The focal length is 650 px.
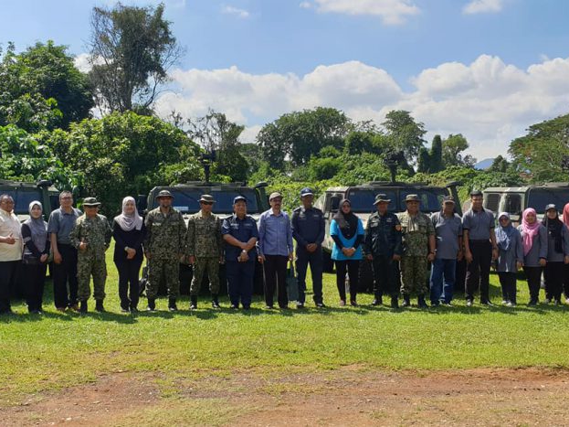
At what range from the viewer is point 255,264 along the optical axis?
9.23 m

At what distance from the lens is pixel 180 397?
500cm

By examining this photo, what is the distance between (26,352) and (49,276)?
613cm

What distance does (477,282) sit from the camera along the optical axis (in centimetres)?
937

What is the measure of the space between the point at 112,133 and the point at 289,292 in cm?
1900

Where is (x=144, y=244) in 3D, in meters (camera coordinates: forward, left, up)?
(8.32, 1.80, -0.40)

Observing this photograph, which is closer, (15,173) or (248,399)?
(248,399)

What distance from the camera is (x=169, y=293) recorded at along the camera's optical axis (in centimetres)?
833

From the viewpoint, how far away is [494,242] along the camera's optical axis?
9260mm

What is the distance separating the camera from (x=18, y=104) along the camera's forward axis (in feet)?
76.4

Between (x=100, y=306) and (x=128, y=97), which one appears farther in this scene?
(x=128, y=97)

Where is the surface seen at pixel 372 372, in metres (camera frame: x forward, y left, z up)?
(5.76, -0.76, -1.38)

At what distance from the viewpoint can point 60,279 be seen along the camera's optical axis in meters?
8.07

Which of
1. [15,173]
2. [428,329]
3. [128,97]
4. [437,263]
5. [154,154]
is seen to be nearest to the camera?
[428,329]

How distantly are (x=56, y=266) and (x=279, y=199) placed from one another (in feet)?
9.63

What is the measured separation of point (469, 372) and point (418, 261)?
10.3ft

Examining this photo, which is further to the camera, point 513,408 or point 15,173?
point 15,173

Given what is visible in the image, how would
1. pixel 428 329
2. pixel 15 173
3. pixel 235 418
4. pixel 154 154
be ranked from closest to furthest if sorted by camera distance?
pixel 235 418 → pixel 428 329 → pixel 15 173 → pixel 154 154

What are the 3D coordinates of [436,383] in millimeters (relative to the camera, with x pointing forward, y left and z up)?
(5501, -1247, -1403)

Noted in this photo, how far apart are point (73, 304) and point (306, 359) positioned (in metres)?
3.66

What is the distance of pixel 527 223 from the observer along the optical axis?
932cm

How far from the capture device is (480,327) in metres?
7.61

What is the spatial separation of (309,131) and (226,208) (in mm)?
55482
